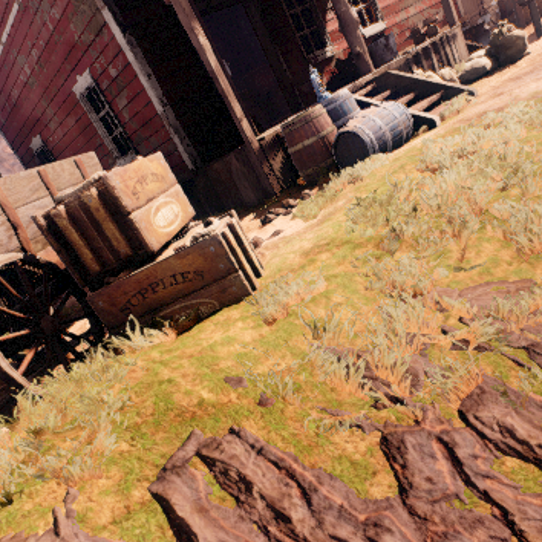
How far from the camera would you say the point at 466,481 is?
1.89 m

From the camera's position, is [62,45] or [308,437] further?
[62,45]

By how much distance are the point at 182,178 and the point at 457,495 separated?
7953 mm

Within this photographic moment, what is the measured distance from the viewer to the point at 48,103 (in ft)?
37.2

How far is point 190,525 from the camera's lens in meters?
1.73

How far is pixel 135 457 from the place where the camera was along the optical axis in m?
1.96

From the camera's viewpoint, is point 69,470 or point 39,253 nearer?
point 69,470

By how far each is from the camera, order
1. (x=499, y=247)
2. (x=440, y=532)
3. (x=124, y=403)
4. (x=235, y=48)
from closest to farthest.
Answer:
1. (x=440, y=532)
2. (x=124, y=403)
3. (x=499, y=247)
4. (x=235, y=48)

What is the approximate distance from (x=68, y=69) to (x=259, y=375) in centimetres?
950

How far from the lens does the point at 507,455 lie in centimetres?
197

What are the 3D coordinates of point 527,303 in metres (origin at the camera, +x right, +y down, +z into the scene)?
(1.34, 0.18, 2.52)

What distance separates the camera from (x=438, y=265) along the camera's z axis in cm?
312

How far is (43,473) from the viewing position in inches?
77.7

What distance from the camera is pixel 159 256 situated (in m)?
3.63

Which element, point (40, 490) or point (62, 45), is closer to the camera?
point (40, 490)

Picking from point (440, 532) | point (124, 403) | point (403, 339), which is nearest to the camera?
point (440, 532)

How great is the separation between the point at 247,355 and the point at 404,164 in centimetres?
313

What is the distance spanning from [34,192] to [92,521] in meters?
3.28

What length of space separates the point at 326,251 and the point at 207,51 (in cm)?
444

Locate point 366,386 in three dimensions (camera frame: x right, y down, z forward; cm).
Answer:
(44, 54, 219)

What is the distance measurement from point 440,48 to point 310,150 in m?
5.26

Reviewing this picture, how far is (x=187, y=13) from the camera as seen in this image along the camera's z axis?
6.79 m

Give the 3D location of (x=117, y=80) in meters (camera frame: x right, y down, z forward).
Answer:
(-2.66, -3.24, 9.01)
